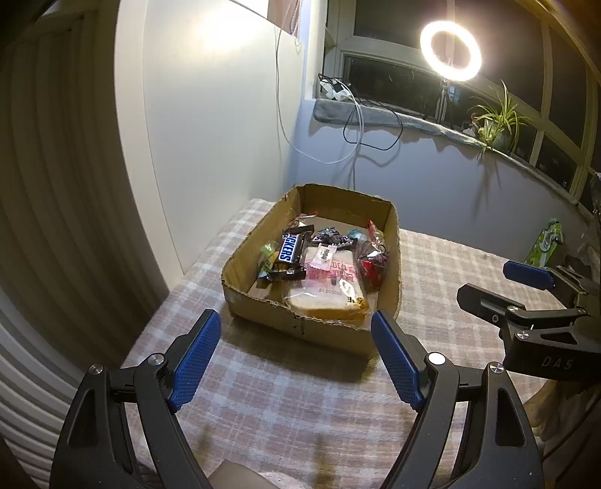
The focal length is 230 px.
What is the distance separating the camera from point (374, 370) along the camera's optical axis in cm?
20.1

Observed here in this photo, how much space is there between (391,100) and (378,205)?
1.21m

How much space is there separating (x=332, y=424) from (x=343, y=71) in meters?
1.58

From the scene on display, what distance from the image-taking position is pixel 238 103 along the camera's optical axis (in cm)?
32.3

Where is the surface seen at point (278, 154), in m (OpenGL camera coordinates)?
(-0.048, 0.254, -0.583)

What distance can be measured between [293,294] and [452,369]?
0.570 ft

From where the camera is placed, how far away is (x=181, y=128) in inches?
8.72

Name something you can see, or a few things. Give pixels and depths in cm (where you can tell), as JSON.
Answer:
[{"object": "wrapped bread loaf", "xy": [327, 297], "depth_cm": 21.6}, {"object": "red packet", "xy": [370, 263], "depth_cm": 25.8}, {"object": "ring light", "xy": [451, 51]}, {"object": "green packet", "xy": [545, 245]}, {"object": "shallow cardboard box", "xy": [393, 263]}, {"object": "plant", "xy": [496, 120]}]

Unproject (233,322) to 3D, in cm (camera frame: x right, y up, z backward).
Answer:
(-6.9, -7.9, -23.8)

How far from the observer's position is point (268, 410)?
167 millimetres

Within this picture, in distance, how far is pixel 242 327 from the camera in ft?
0.77

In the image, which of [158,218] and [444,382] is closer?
[444,382]

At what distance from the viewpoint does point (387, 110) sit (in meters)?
0.60

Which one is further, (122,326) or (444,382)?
(122,326)

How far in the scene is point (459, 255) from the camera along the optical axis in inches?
14.13

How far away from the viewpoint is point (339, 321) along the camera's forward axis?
21.5cm

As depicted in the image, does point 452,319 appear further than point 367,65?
No

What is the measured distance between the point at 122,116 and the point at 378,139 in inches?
28.18
